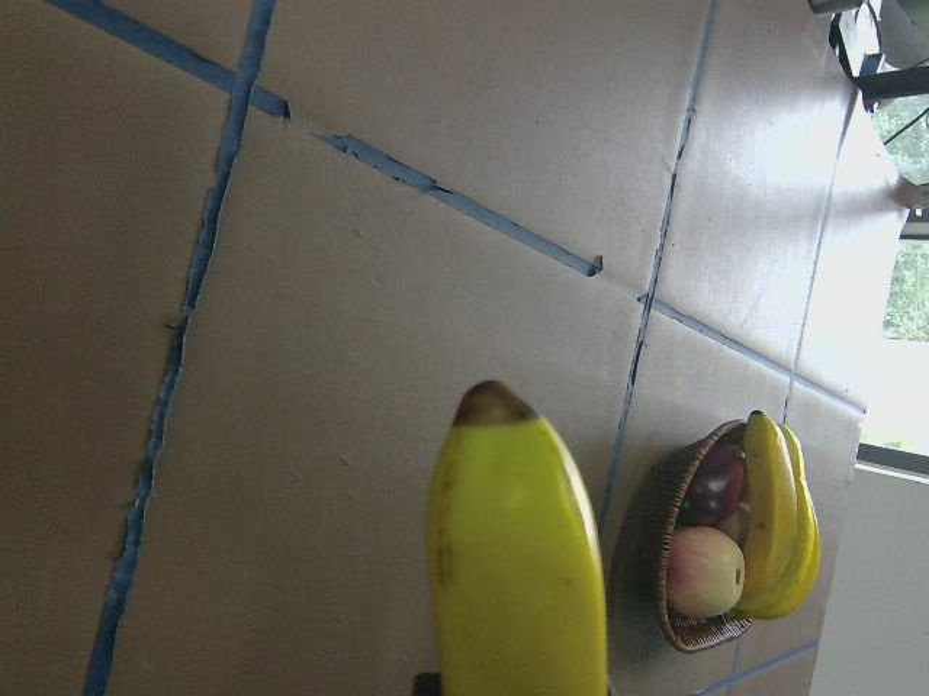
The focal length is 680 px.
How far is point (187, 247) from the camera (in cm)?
29.9
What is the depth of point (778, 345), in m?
0.829
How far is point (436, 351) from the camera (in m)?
0.416
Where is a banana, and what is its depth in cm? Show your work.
Location: (511, 528)
Endpoints: (429, 547), (595, 534)
Size in the image = √((595 − 429)² + (547 − 534)²) = 167 px
Real size ≈ 3.8 cm
Depth = focal length × real size ÷ size in the image = 680 × 3.8 ÷ 167 = 15.5 cm
